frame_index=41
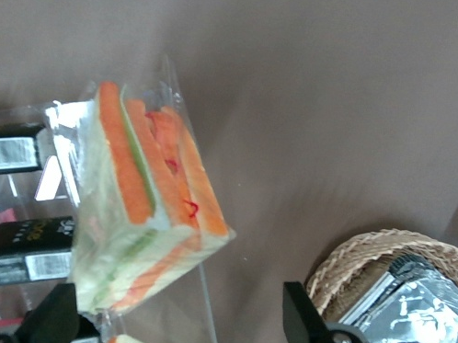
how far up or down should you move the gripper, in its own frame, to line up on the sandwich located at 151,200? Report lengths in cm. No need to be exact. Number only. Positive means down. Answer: -4
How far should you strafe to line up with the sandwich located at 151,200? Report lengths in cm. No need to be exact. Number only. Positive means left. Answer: 1
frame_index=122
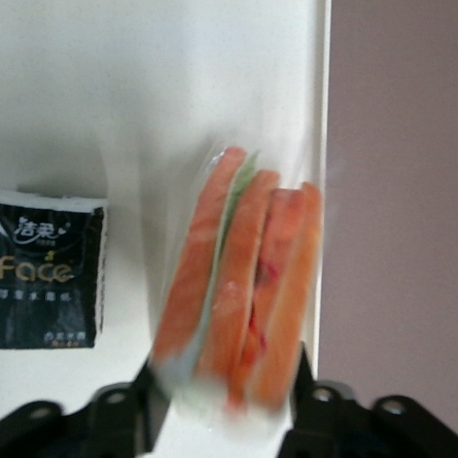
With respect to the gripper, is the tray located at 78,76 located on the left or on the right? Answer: left
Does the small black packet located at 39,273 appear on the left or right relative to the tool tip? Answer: left
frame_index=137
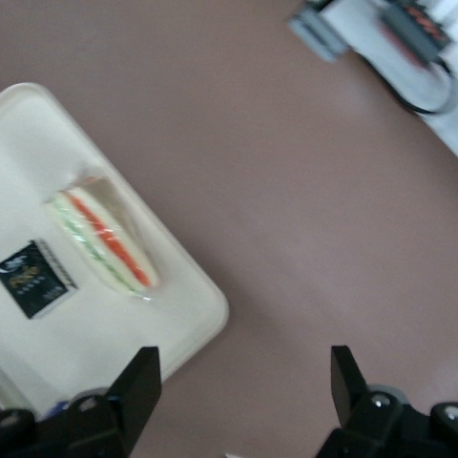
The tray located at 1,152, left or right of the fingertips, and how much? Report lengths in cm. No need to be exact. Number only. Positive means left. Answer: 31
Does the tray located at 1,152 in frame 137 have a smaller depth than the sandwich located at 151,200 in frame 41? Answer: no
